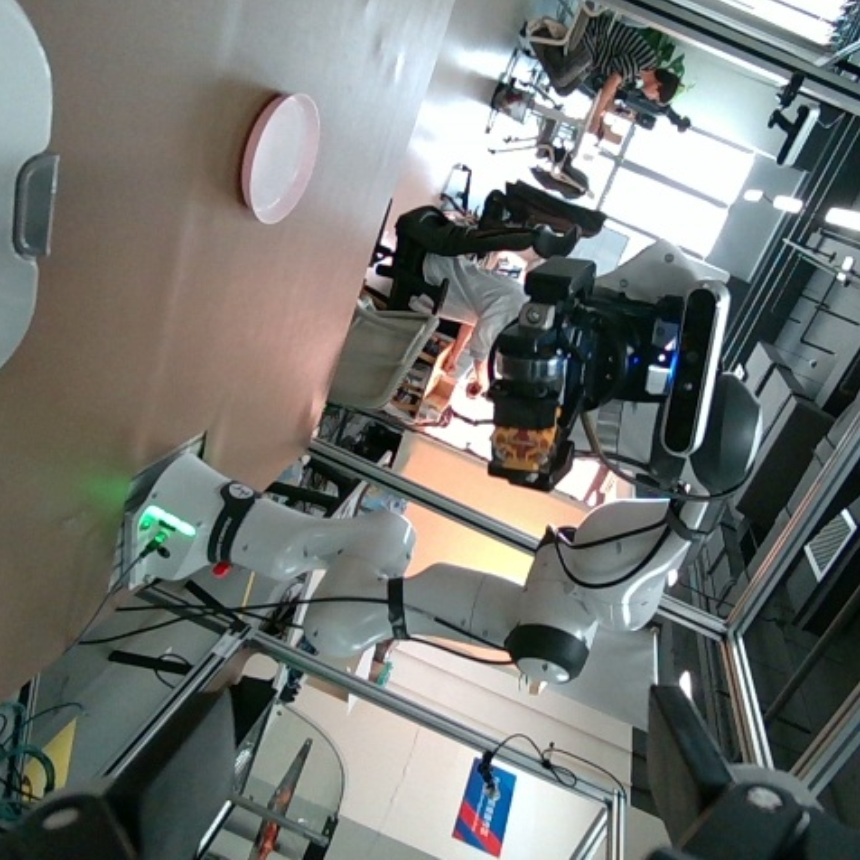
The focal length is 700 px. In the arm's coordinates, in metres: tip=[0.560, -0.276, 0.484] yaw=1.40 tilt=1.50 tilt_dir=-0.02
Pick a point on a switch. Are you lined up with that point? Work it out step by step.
Switch: at (524, 436)
Going straight down, the gripper lands: left of the image
Error right in the image ≈ 0.090 m
Error up in the image ≈ -0.290 m
Image right, in the arm's axes = (cos(yaw), sin(yaw)) = (cos(1.40), sin(1.40)) = (0.170, 0.985)
Image up, in the arm's axes = (-sin(yaw), cos(yaw)) = (-0.985, 0.170)
Move = error right × image right + error up × image up = 0.090 × (0.170, 0.985) + (-0.290) × (-0.985, 0.170) = (0.301, 0.039) m
Goal = tip + move = (0.560, -0.276) + (0.301, 0.039) = (0.861, -0.237) m
Length of the move = √(0.301² + 0.039²) = 0.304 m
Lined up (within 0.02 m)? 0.304 ≥ 0.02, so no
